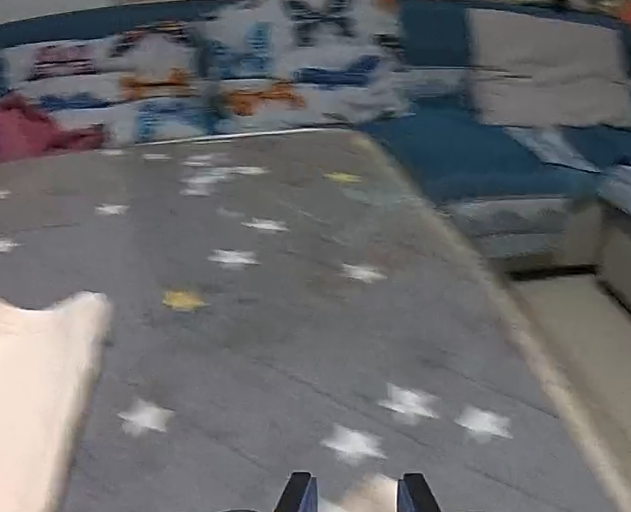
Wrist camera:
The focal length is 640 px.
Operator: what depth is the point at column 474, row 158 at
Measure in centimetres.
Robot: The depth is 163.1 centimetres.
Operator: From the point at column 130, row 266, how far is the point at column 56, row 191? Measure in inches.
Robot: Straight line: 7.2 inches.
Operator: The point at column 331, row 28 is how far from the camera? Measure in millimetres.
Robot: Roughly 1864 millimetres from the viewpoint.
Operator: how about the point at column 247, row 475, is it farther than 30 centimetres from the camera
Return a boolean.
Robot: false
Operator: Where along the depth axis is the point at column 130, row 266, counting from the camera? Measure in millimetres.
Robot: 418 millimetres from the camera.
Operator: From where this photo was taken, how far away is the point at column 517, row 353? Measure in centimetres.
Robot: That's 32.8 centimetres.
